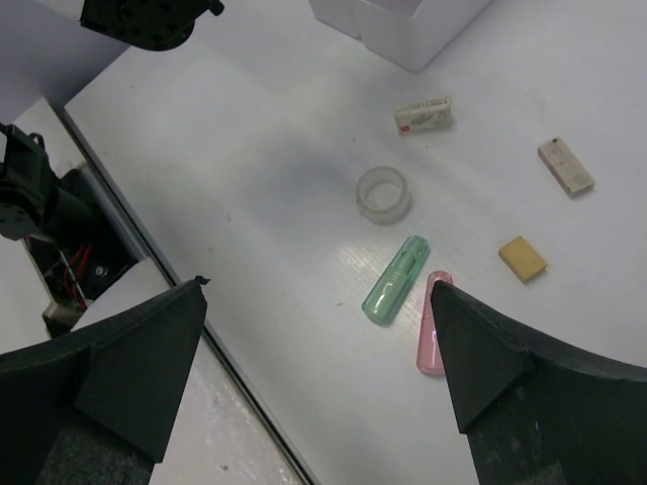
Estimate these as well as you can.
more distant of the spot at pixel (447,455) / the spot at pixel (384,35): the spot at pixel (384,35)
the spot at pixel (526,439) depth value: 7.6cm
range to the spot at pixel (533,228): 33.6cm
the spot at pixel (389,227) distance from viewpoint: 37.6cm
the spot at pixel (389,227) to the spot at pixel (384,35) dist: 21.2cm
the spot at pixel (247,110) distance from lens: 49.0cm
estimated depth of the spot at pixel (173,449): 35.2cm
